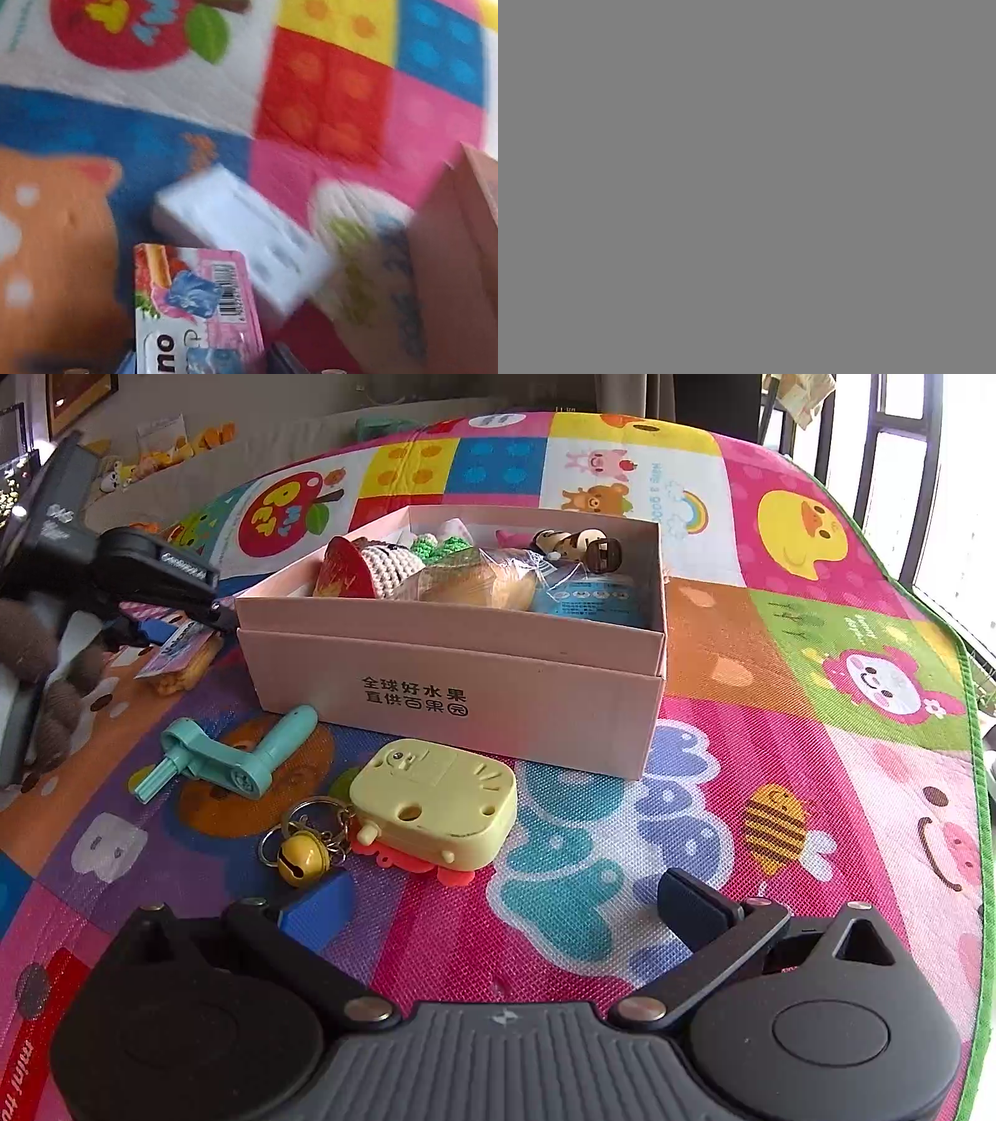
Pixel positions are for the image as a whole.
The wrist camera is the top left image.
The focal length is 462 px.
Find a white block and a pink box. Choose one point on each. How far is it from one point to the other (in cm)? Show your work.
White block: pixel (237, 236), depth ≈ 20.5 cm
Pink box: pixel (472, 291), depth ≈ 18.1 cm
Offset in the image plane ≈ 10.9 cm
Depth offset = 20.5 - 18.1 = 2.4 cm
Straight-line distance = sqrt(offset in the image plane^2 + depth offset^2) = sqrt(10.9^2 + 2.4^2) = 11.2 cm
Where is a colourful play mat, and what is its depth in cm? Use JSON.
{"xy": [15, 131], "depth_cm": 25.2}
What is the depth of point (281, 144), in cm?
30.5
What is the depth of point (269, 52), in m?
0.311
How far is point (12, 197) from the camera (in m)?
0.213
